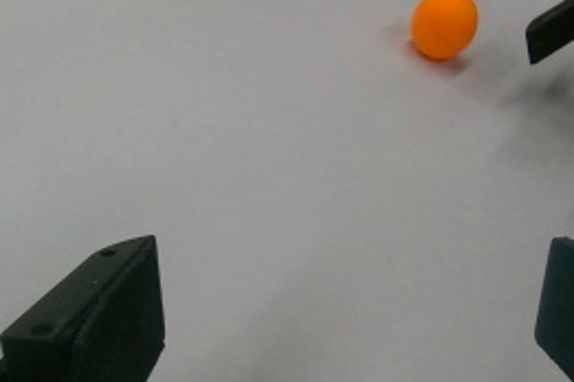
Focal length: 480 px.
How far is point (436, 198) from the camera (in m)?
0.23
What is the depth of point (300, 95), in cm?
25.3
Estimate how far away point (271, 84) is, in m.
0.25
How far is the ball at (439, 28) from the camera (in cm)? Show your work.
True size ≈ 3.8 cm
Opposite edges: (412, 28), (476, 28)
Size in the image = 476 − 412 = 64 px
Distance = focal length × true size / size in the image = 480 × 3.8 / 64 = 28.5 cm
